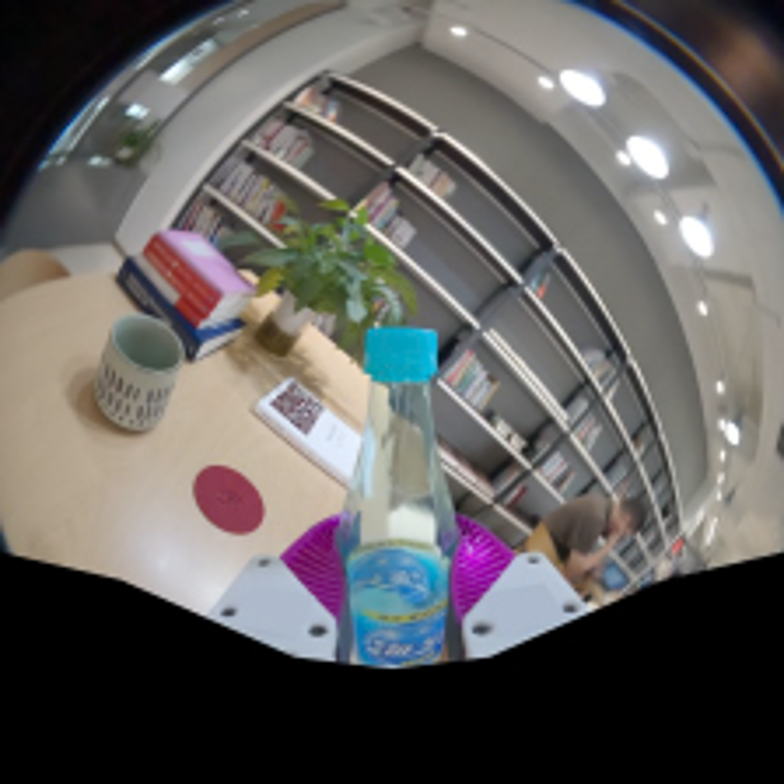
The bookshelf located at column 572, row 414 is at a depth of 2169 millimetres.
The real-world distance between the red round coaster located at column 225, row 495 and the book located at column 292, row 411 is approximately 226 millimetres.
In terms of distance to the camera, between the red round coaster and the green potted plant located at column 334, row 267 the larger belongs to the green potted plant.
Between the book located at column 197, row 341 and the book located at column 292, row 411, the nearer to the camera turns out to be the book located at column 197, row 341.
